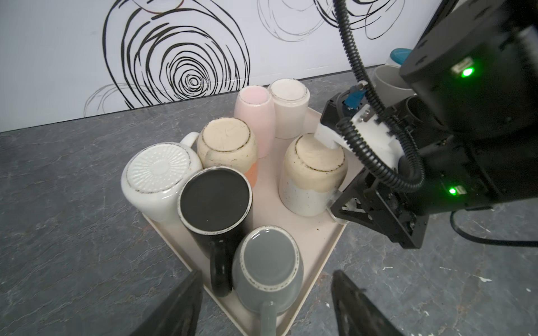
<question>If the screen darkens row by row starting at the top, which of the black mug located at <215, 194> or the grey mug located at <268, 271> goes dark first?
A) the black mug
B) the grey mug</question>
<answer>A)</answer>
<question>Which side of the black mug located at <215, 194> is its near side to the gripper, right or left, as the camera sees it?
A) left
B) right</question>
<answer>B)</answer>
